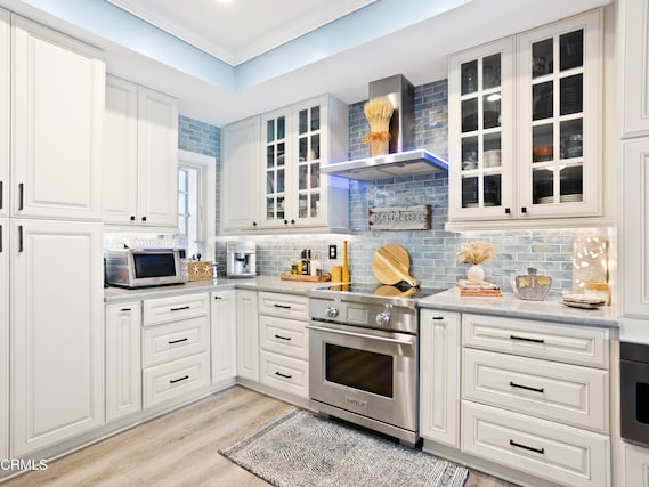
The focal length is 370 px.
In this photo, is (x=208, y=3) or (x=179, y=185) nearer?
(x=208, y=3)

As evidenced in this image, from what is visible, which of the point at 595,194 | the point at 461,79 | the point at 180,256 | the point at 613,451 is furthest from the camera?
the point at 180,256

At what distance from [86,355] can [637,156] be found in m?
3.16

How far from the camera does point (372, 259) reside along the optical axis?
323cm

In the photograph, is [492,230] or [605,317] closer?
[605,317]

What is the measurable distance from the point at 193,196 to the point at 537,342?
3367 millimetres

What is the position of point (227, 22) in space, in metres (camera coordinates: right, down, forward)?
(-0.70, -1.59, 2.62)

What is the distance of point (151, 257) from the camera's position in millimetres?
2912

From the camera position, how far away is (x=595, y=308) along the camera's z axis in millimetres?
1981

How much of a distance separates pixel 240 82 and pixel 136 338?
7.20 ft

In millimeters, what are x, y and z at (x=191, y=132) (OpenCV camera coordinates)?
(-1389, -1148, 3752)

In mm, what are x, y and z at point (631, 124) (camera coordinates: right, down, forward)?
(1385, -537, 1716)

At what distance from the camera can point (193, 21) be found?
102 inches

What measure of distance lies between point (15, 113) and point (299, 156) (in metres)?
2.03

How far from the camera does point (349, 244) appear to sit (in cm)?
340

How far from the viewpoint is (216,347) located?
10.2 feet

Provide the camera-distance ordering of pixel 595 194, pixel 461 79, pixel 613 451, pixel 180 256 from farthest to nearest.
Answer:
pixel 180 256 → pixel 461 79 → pixel 595 194 → pixel 613 451

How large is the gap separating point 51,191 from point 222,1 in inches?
63.7

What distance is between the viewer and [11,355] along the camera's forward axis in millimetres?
1954

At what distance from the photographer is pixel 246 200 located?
3.74 m

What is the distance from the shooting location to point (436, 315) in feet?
7.28

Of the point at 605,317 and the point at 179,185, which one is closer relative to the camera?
the point at 605,317

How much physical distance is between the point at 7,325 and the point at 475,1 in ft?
10.1
